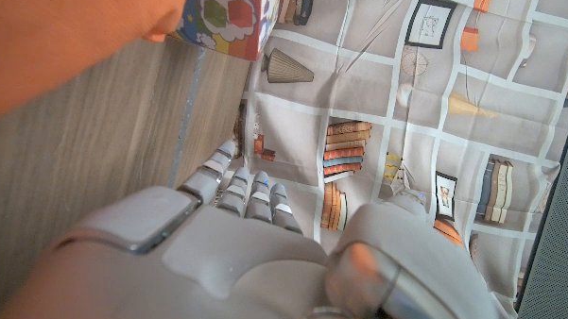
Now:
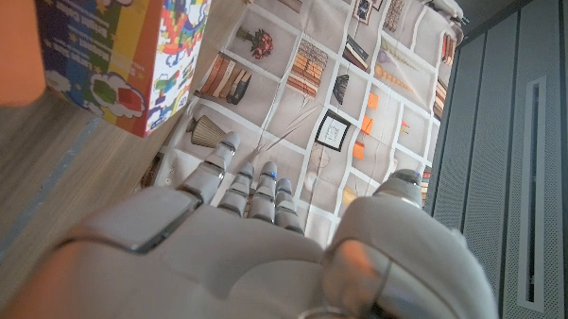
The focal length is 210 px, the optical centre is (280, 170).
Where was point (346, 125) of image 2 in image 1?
[449, 9]
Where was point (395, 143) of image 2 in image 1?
[532, 13]
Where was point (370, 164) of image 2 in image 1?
[489, 55]
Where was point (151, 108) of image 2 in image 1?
[261, 18]
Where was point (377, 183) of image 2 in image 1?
[500, 79]
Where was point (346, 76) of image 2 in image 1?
out of view
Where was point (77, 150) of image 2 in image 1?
[192, 100]
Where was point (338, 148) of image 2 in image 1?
[439, 44]
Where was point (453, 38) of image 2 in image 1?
out of view
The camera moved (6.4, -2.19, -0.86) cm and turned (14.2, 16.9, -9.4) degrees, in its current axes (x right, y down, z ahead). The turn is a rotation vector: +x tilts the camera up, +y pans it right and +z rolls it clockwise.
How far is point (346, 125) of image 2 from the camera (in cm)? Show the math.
In image 1: (449, 9)
Lens distortion: small, but non-square pixels can throw off triangulation
Depth by eye ≈ 71.5 cm
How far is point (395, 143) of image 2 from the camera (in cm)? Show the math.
In image 1: (532, 13)
Lens distortion: small, but non-square pixels can throw off triangulation
Depth by eye ≈ 77.2 cm
